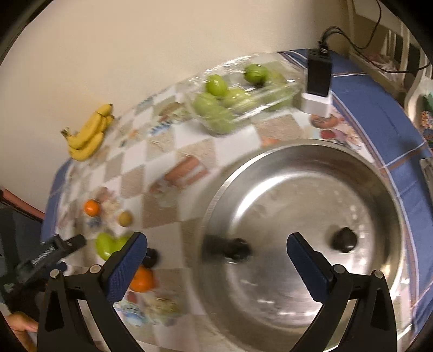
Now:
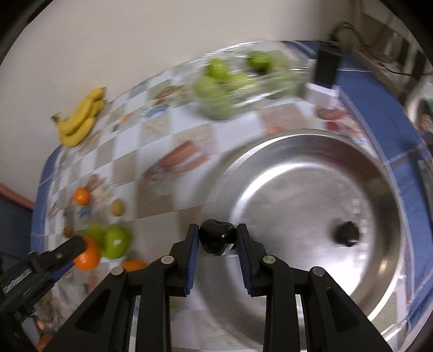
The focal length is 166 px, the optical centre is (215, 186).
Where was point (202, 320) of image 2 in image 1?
[202, 325]
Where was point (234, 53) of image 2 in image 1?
[232, 68]
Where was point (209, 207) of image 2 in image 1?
[207, 218]
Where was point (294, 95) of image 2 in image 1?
[290, 106]
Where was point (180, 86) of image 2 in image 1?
[183, 103]
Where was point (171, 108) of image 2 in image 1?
[174, 124]
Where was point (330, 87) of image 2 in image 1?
[325, 94]
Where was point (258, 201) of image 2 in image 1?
[255, 212]
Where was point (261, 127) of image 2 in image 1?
[259, 140]
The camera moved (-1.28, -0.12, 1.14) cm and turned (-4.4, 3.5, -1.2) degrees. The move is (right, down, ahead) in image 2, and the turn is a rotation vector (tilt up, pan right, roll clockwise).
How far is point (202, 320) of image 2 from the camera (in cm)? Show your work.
Match in image 1: (202, 325)
Lens distortion: too large to triangulate
Depth by eye: about 14.1 cm
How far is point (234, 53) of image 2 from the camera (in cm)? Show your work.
Match in image 1: (232, 68)
Lens distortion: too large to triangulate
Depth by eye: about 22.5 cm
